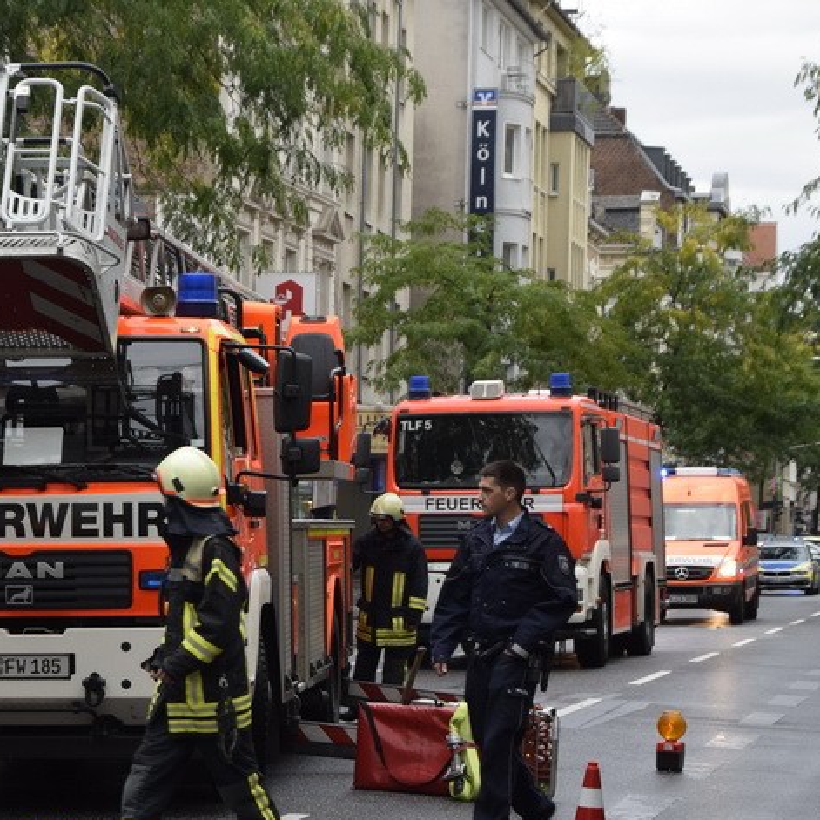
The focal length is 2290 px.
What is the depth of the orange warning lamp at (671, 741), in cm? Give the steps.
Endpoints: (672, 709), (670, 773)
Physical size ≈ 39.1 cm
Size in the image = √((672 - 670)² + (773 - 709)²) = 64 px
Distance from the camera = focal length · physical size / size in the image = 2290 · 39.1 / 64 = 1399.0 cm
